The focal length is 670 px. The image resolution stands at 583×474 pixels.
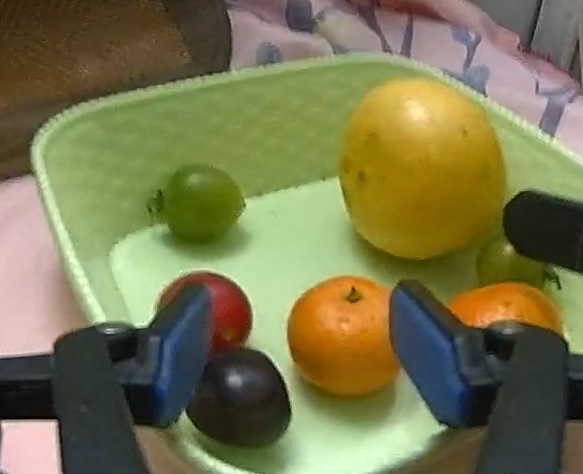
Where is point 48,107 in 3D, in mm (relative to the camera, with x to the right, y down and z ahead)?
(-119, -60, 309)

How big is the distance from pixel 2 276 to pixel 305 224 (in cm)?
11.9

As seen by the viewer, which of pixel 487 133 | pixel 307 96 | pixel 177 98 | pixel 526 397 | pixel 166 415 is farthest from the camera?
pixel 307 96

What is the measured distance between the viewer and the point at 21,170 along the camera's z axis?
28.5 cm

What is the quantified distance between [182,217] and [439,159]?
94mm

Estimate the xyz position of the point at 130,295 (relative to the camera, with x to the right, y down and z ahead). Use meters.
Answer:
(-0.057, 0.021, 0.232)

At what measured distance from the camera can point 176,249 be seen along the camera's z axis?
0.826 feet

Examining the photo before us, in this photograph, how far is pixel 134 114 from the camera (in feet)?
0.79

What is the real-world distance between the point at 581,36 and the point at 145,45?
35.5cm

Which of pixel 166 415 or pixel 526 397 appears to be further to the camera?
pixel 166 415

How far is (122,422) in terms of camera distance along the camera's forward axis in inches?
3.14

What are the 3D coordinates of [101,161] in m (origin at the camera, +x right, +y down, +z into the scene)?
(-0.069, -0.026, 0.237)

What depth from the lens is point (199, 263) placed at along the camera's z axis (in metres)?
0.25

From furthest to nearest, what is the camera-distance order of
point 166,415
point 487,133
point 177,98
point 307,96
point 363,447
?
point 307,96 → point 177,98 → point 487,133 → point 363,447 → point 166,415

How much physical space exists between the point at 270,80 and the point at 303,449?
0.475ft

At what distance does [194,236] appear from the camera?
249 mm

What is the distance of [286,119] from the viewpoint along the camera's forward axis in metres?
0.27

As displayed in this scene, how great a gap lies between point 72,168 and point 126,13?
0.16 meters

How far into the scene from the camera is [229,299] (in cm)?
19.4

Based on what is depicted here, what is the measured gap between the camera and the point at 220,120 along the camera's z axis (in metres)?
0.26

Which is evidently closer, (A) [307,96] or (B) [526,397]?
(B) [526,397]

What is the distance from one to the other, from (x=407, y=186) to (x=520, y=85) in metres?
0.22
